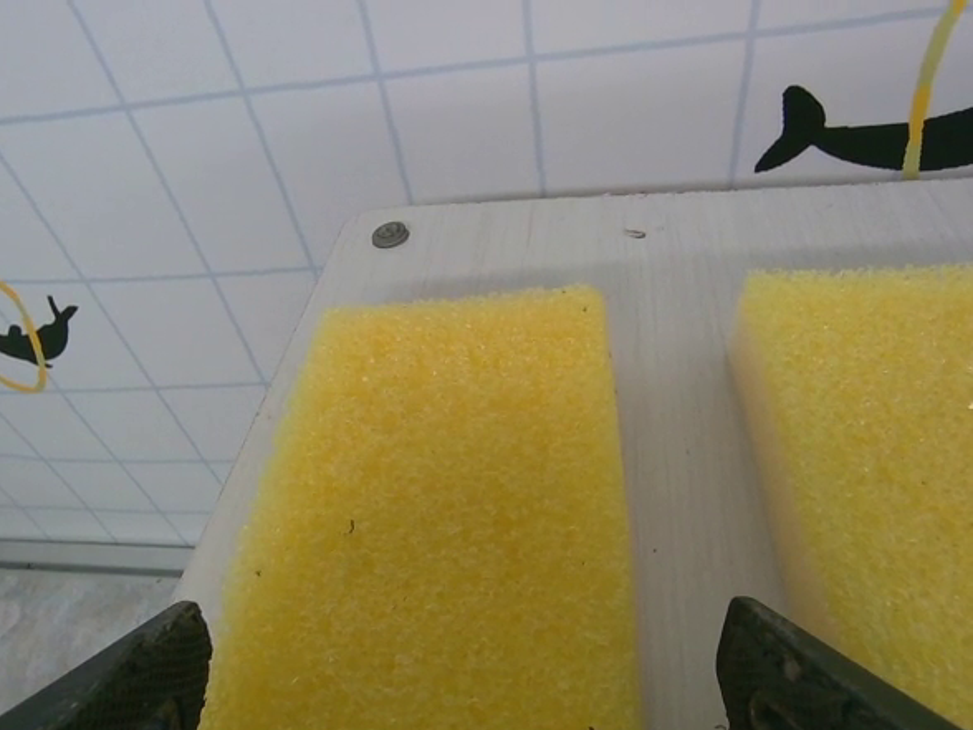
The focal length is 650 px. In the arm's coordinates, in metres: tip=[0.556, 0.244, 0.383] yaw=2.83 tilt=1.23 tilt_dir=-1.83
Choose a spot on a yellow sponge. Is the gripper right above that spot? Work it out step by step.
Yellow sponge: pixel (853, 363)
Spot straight below the gripper: (484, 691)
Offset right in the image ≈ 0.073 m
Offset up in the image ≈ 0.047 m
Image right, in the arm's axes = (cos(yaw), sin(yaw)) = (cos(2.83), sin(2.83)) = (-0.952, 0.307)
Image up, in the arm's axes = (-sin(yaw), cos(yaw)) = (-0.307, -0.952)
Move = offset right * image right + offset up * image up = 0.073 * (-0.952, 0.307) + 0.047 * (-0.307, -0.952) = (-0.084, -0.022) m
Goal = tip + move = (0.556, 0.244) + (-0.084, -0.022) = (0.472, 0.222) m
Length of the move = sqrt((-0.084)^2 + (-0.022)^2) = 0.087 m
Lined up (within 0.02 m)? 0.087 >= 0.02, so no
